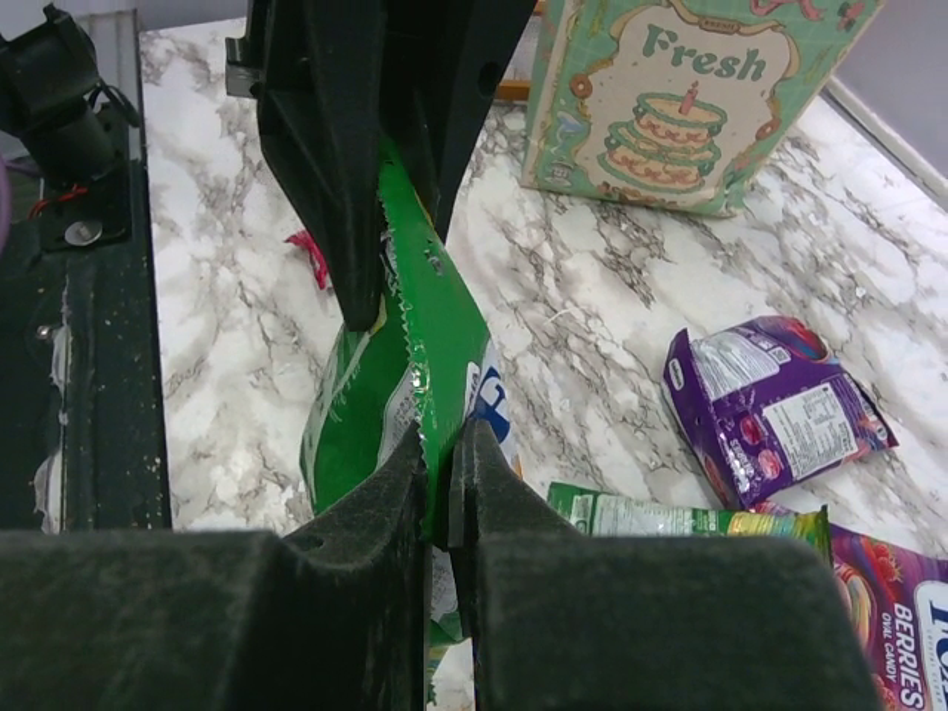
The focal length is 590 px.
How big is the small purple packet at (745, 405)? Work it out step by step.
True size ≈ 12.2 cm
Opposite edges: (683, 432), (840, 366)
Size in pixels = sqrt((840 - 683)^2 + (432 - 366)^2) = 170 px
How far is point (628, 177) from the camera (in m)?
0.491
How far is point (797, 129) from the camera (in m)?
0.607
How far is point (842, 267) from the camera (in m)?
0.504
